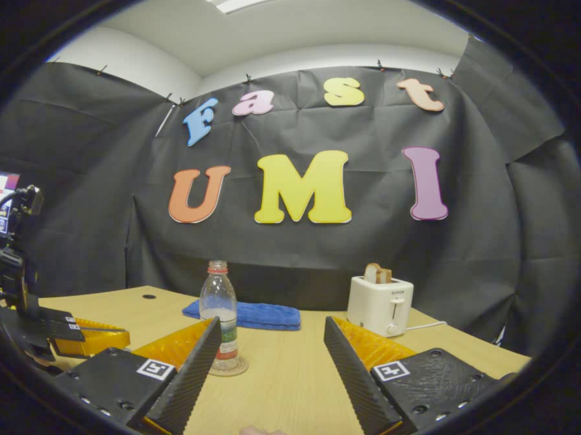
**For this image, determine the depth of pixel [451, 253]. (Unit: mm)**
about 543mm

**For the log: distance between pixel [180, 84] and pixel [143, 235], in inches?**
about 74.7in

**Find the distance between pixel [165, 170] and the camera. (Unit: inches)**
about 40.8in

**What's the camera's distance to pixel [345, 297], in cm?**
about 66.2cm

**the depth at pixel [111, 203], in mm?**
about 857mm

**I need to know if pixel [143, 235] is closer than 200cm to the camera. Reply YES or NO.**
YES

